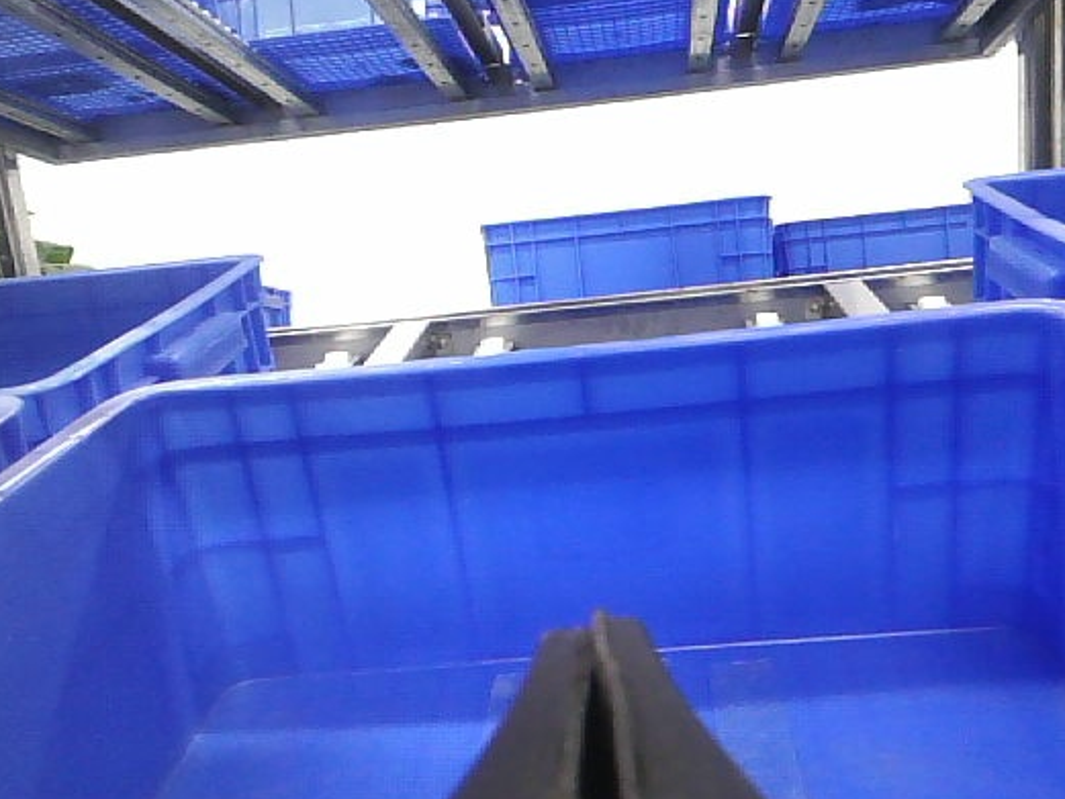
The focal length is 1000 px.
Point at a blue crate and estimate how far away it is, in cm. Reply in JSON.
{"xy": [700, 244], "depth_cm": 146.9}
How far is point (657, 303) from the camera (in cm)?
111.9
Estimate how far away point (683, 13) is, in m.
1.796
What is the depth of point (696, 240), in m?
1.469
